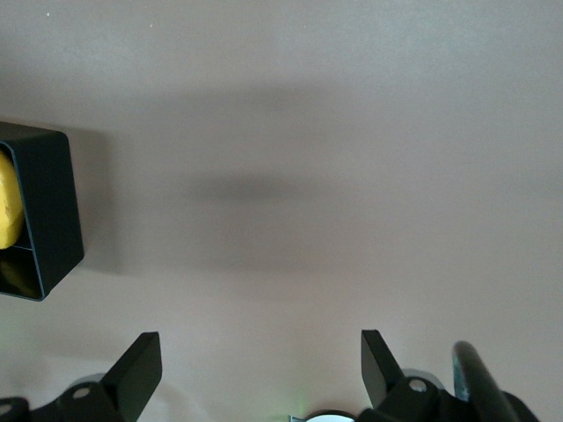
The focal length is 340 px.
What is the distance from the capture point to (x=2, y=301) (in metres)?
0.655

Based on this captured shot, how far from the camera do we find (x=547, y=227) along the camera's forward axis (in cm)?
44.0

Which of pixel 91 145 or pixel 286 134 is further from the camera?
pixel 91 145

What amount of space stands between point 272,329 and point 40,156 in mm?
428

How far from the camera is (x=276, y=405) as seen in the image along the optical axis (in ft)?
2.145

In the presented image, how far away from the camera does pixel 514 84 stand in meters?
0.382

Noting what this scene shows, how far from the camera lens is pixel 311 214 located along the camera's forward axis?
1.588ft

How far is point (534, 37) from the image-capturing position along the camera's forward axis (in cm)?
36.2

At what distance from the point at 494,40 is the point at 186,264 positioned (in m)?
0.510

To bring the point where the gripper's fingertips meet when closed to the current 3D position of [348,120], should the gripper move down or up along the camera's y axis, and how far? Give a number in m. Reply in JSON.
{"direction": "up", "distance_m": 0.175}

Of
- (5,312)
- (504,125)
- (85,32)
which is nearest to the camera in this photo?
(504,125)

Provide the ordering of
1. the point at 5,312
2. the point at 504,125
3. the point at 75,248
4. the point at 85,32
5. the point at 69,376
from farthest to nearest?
the point at 69,376
the point at 5,312
the point at 75,248
the point at 85,32
the point at 504,125

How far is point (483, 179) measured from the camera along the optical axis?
429 mm

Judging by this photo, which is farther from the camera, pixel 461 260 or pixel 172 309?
pixel 172 309

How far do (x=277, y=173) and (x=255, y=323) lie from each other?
271 millimetres

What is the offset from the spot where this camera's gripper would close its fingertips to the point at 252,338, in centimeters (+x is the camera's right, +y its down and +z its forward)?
(-4.5, 16.2, 43.1)

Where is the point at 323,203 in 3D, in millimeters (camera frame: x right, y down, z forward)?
(55, -12, 475)

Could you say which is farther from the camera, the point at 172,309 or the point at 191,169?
the point at 172,309

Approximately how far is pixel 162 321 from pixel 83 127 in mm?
350

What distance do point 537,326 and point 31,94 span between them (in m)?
0.809

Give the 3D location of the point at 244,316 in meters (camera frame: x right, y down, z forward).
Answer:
(-0.066, 0.178, 0.577)

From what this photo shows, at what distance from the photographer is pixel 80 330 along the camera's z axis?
2.150ft

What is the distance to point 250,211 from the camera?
0.497m

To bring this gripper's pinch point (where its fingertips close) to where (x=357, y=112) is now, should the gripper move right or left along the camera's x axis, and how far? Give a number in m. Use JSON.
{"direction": "right", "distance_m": 0.102}

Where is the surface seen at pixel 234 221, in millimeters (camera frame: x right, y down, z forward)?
(-73, 14, 508)

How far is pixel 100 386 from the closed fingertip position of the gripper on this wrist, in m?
0.074

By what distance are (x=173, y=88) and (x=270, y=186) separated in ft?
0.596
